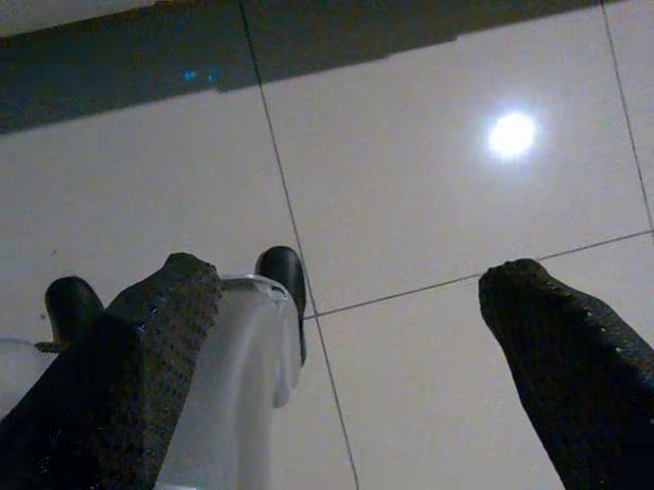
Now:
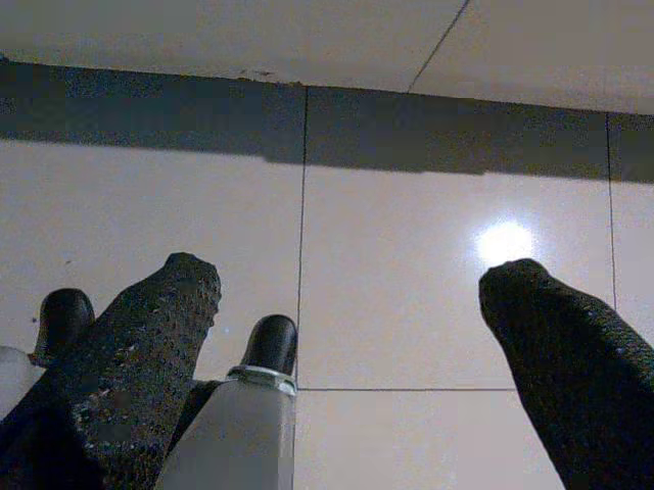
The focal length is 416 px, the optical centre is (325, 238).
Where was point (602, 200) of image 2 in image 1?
[599, 31]
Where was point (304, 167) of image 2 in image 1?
[260, 87]
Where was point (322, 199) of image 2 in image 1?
[289, 116]
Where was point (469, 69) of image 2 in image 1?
out of view
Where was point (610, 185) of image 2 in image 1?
[604, 9]
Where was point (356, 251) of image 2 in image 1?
[339, 162]
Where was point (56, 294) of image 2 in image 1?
[54, 286]
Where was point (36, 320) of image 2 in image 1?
[45, 315]
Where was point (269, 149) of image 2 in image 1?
[219, 78]
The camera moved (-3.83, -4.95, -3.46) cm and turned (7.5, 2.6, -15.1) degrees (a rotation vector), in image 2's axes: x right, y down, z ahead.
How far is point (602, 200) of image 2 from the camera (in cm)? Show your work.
Match in image 1: (599, 31)
Lens distortion: small
With the camera's turn undone = (599, 31) rotated by (-7.5, -2.6, 15.1) degrees = (596, 168)
Parallax in y = 168 − 200 = -32 px
Pixels from centre = 168 − 238 = -70 px
Depth = (focal length × move down − pixels from centre × move ahead) / parallax = (416 × (-4.95) − (-70) × (-3.46)) / (-32) = (-2059.2 − 242.2) / (-32) = -2301.4 / (-32) = 71.9 cm
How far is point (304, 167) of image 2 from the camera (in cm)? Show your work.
Match in image 1: (260, 87)
Lens distortion: small
With the camera's turn undone = (260, 87) rotated by (-7.5, -2.6, 15.1) degrees = (277, 131)
Parallax in y = 131 − 167 = -36 px
Pixels from centre = 131 − 238 = -107 px
Depth = (focal length × move down − pixels from centre × move ahead) / parallax = (416 × (-4.95) − (-107) × (-3.46)) / (-36) = (-2059.2 − 370.22) / (-36) = -2429.42 / (-36) = 67.5 cm
